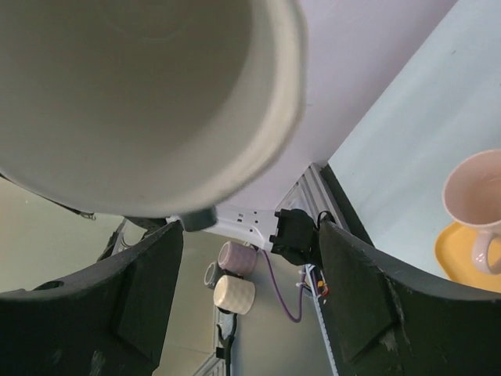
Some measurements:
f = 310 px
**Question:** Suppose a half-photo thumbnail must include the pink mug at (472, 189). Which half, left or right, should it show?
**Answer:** right

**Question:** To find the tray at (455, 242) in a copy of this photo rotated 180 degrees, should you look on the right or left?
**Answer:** left

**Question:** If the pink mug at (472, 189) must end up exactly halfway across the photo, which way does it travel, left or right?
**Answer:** left

